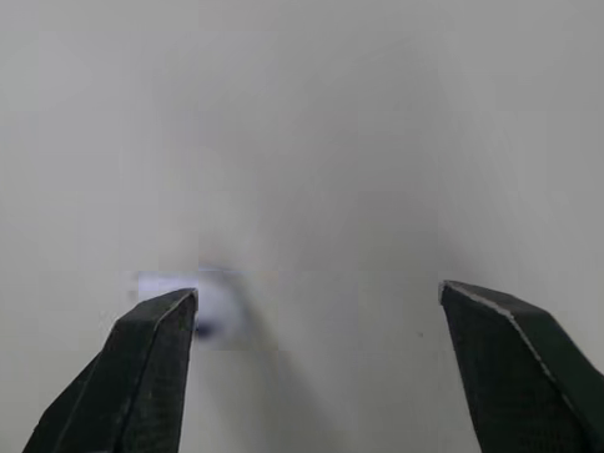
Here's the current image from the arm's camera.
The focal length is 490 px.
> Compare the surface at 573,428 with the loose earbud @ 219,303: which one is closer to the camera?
The surface at 573,428
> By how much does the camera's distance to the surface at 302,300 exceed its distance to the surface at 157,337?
Approx. 0.05 meters
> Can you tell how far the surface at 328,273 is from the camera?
Approx. 0.13 meters
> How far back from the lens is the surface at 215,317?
Approx. 0.12 meters
